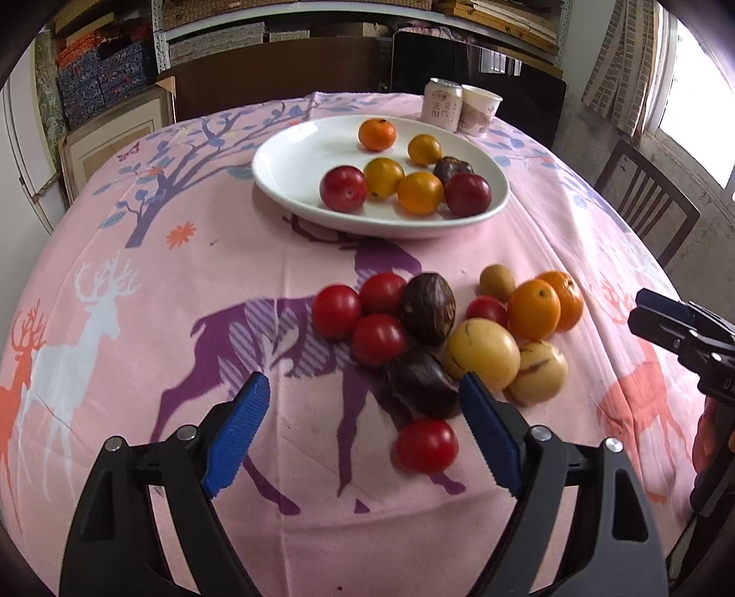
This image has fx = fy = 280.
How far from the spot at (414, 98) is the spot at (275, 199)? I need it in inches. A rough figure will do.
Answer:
Straight-line distance, the spot at (275, 199) to the spot at (414, 98): 21 inches.
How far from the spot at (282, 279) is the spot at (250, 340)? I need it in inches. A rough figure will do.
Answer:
Straight-line distance, the spot at (250, 340) to the spot at (282, 279): 2 inches.
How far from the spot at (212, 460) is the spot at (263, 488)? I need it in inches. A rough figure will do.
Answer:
Straight-line distance, the spot at (263, 488) to the spot at (212, 460): 3 inches.
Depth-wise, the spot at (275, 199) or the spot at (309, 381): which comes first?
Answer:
In the depth comparison of the spot at (275, 199) and the spot at (309, 381), the closer one is the spot at (309, 381).
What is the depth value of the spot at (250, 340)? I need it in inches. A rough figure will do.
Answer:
The range from the camera to the spot at (250, 340) is 6 inches.
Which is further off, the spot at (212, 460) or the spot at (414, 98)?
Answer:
Of the two, the spot at (212, 460) and the spot at (414, 98), the farther is the spot at (414, 98).
